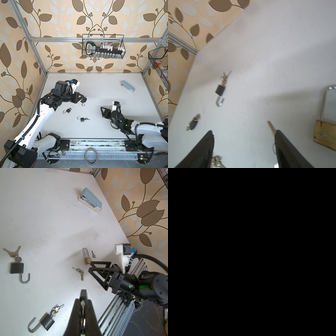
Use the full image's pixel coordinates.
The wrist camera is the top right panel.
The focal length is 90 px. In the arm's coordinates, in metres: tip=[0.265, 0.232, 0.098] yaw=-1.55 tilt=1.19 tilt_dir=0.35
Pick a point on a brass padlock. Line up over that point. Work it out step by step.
Brass padlock: pixel (331, 139)
Where the gripper would land: (278, 140)
Offset right in the image ≈ 0.067 m
Offset up in the image ≈ -0.003 m
Image right, in the arm's axes = (cos(yaw), sin(yaw)) = (cos(-1.55), sin(-1.55)) = (0.021, -1.000)
Image up, in the arm's axes = (-sin(yaw), cos(yaw)) = (1.000, 0.021)
Move = offset right × image right + offset up × image up = 0.067 × (0.021, -1.000) + (-0.003) × (1.000, 0.021) = (-0.002, -0.067) m
Goal = tip + move = (0.265, 0.232) + (-0.002, -0.067) = (0.263, 0.165) m
Distance to move = √((-0.002)² + (-0.067)²) = 0.067 m
Already lined up (within 0.02 m)? 0.067 ≥ 0.02, so no
